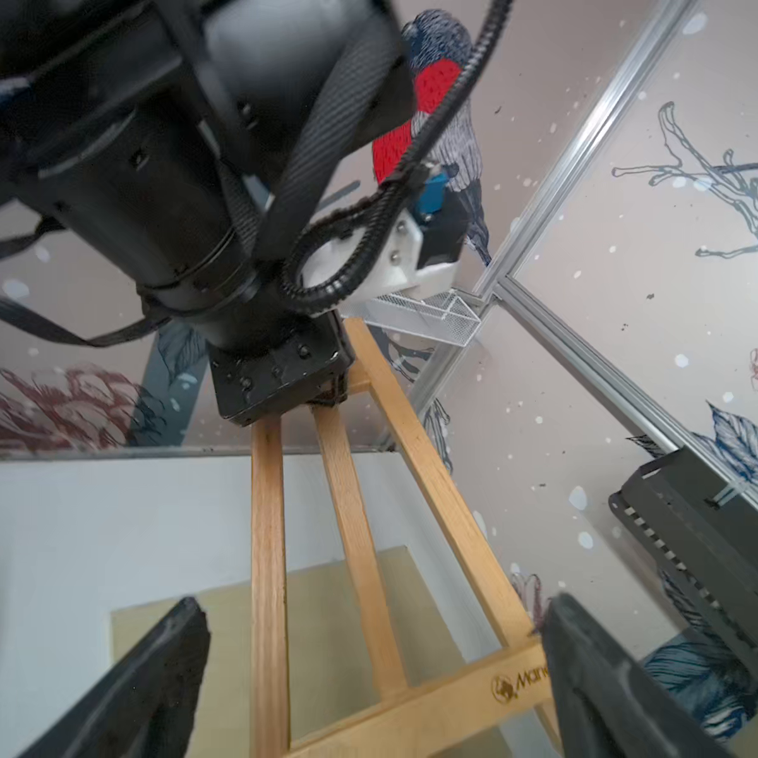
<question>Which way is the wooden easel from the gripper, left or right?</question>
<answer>right</answer>
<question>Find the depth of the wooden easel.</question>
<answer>185mm</answer>
